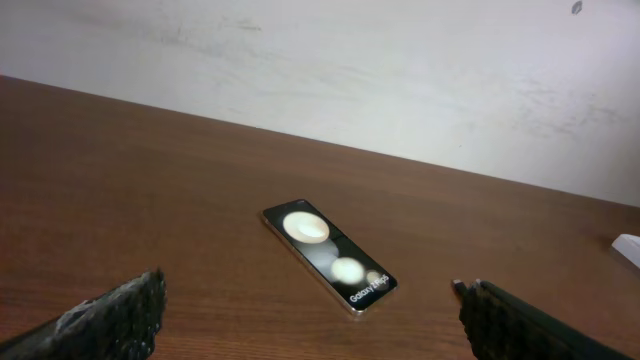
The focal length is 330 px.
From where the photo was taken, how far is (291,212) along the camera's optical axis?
0.404 m

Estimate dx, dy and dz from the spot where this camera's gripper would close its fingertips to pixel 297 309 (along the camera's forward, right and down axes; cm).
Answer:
(20.0, -2.0, 8.3)

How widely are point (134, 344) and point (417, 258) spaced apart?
14.45 inches

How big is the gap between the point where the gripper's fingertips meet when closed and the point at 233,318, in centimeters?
20.7

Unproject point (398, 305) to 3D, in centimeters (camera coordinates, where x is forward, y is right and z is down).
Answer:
(33.0, 8.0, 12.7)

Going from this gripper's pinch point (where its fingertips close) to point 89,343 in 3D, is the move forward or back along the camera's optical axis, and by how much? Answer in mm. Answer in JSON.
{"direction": "back", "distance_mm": 30}

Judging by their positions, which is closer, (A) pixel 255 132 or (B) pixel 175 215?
(B) pixel 175 215

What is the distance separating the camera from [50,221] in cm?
30.8

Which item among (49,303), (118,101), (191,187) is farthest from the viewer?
(118,101)

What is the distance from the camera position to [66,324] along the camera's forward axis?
64 millimetres

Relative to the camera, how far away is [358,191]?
0.509 metres

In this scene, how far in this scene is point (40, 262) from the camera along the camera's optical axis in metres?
0.270

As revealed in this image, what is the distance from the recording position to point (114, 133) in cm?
47.4

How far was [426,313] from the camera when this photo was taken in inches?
12.98

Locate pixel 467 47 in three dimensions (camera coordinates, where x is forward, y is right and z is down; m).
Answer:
(0.574, 0.262, -0.237)

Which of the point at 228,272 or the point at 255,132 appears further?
the point at 255,132

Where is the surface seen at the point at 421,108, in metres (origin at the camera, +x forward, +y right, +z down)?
(0.625, 0.196, -0.140)

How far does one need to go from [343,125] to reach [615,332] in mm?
488

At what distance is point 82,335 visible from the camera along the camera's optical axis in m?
0.063

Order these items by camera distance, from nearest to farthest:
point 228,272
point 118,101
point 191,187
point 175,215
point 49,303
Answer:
point 49,303
point 228,272
point 175,215
point 191,187
point 118,101

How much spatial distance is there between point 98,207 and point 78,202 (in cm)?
2.2

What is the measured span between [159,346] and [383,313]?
19.7 centimetres

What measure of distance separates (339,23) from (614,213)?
0.731 m

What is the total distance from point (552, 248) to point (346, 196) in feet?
1.129

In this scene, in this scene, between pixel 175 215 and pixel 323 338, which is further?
pixel 175 215

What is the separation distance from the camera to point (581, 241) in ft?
1.844

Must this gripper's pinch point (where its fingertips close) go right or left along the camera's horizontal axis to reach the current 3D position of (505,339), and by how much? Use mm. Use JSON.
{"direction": "right", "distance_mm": 48}
